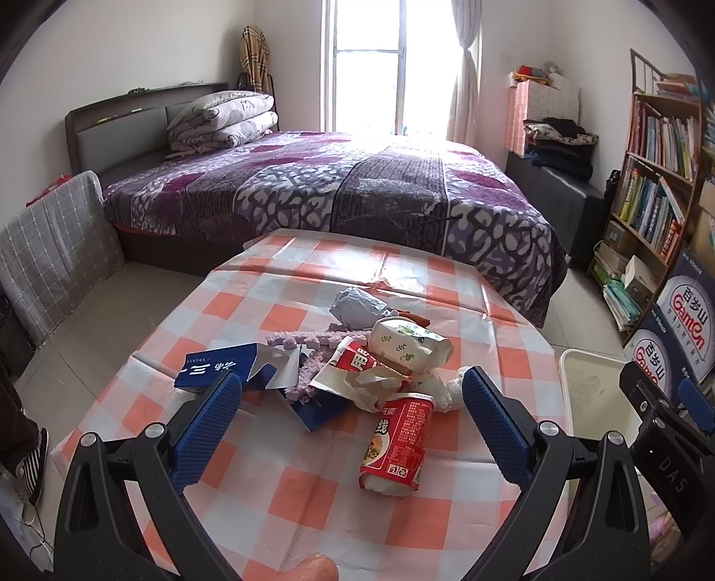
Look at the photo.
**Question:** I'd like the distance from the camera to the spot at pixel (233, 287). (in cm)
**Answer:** 44.7

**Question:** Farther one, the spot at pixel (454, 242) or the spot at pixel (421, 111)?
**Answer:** spot at pixel (421, 111)

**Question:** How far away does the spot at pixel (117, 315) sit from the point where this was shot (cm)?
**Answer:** 74.5

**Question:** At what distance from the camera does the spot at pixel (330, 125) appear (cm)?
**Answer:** 233.7

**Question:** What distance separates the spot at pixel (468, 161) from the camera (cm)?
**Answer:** 101.5

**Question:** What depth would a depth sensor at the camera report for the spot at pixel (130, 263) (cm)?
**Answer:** 101.1

